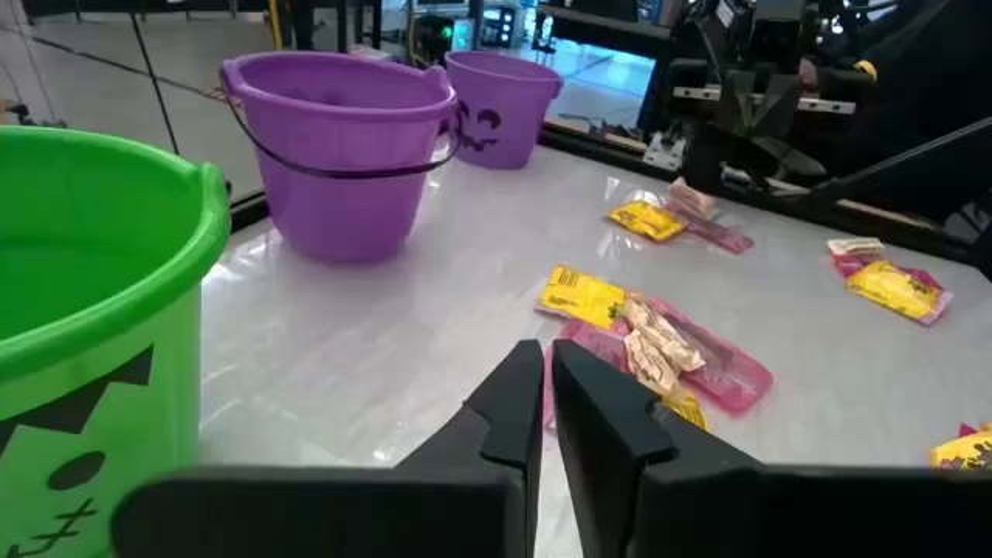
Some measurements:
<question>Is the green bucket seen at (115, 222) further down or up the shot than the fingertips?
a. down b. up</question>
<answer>b</answer>
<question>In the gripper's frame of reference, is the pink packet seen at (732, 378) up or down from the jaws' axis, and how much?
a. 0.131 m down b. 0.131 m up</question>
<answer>a</answer>
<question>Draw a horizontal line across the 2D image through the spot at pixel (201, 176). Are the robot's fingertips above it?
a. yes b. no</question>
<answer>b</answer>
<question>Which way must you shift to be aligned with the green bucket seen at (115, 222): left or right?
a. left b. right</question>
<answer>a</answer>
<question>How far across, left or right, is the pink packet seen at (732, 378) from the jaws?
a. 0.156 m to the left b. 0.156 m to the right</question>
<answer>b</answer>
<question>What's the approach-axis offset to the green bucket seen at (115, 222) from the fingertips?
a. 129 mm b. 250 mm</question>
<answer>a</answer>
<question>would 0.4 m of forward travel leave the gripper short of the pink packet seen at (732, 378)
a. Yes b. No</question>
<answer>b</answer>
